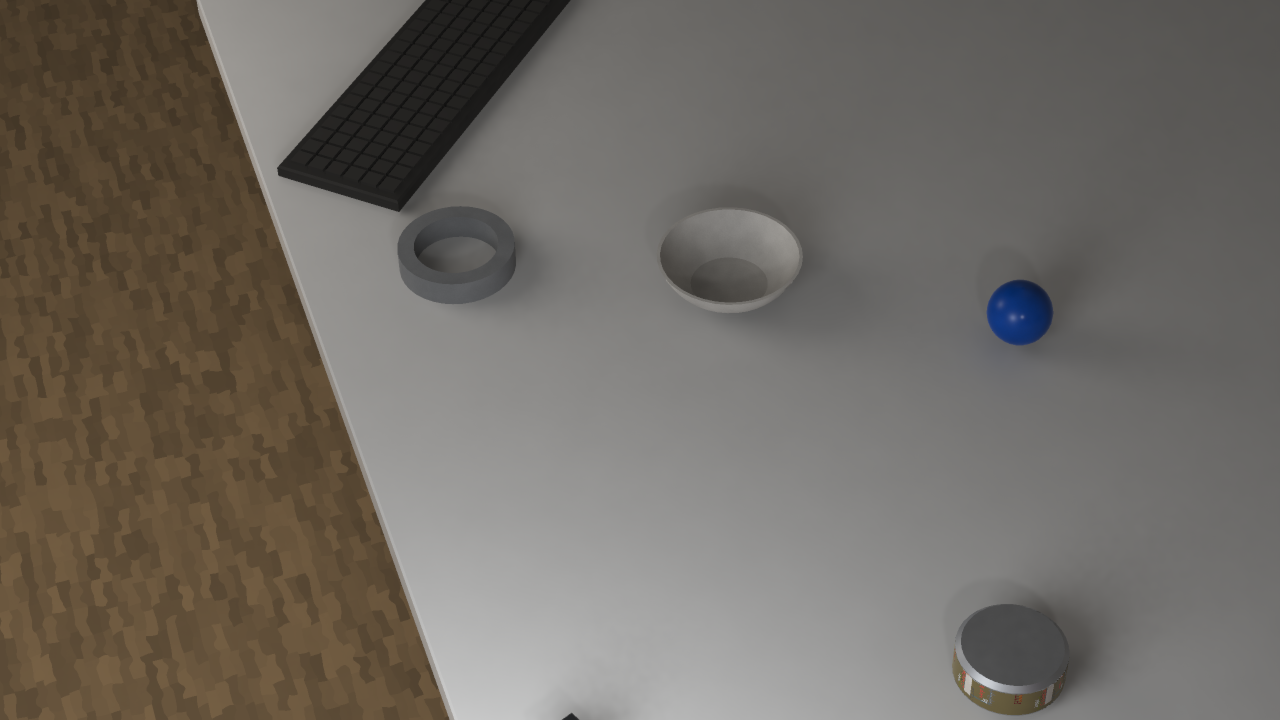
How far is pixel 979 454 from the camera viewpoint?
190.3 centimetres

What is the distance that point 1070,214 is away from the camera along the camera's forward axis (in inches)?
83.32

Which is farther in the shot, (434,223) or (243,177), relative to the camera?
(243,177)

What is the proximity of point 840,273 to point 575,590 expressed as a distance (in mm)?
432

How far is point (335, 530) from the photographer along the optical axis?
9.545 ft

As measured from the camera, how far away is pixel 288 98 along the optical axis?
7.405ft

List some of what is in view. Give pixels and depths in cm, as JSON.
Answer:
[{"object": "can", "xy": [1010, 659], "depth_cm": 170.6}]

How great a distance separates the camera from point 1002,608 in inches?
68.53

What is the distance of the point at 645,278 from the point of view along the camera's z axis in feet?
6.767

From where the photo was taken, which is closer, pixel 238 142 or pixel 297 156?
pixel 297 156

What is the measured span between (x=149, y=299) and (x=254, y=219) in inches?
8.31

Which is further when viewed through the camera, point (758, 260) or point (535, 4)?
point (535, 4)

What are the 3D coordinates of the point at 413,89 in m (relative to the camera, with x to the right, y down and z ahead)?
(-0.220, -0.263, 2.237)

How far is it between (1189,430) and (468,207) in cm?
67.1

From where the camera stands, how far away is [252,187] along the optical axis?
3.393m

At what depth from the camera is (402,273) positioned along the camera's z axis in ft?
6.750

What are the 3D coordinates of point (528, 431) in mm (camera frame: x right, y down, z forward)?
(-94, 60, 1929)

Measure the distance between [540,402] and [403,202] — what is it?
289 millimetres
